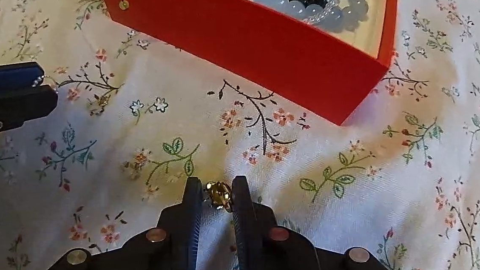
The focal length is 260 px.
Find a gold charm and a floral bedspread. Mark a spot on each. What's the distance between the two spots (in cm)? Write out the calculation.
Gold charm: pixel (217, 191), depth ≈ 12.4 cm
Floral bedspread: pixel (439, 174), depth ≈ 11.7 cm
Difference in the image plane ≈ 13.8 cm
Depth difference = 12.4 - 11.7 = 0.7 cm
Straight-line distance = sqrt(difference in the image plane^2 + depth difference^2) = sqrt(13.8^2 + 0.7^2) = 13.8 cm
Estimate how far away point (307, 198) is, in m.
0.12
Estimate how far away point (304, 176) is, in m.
0.13
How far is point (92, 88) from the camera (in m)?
0.15
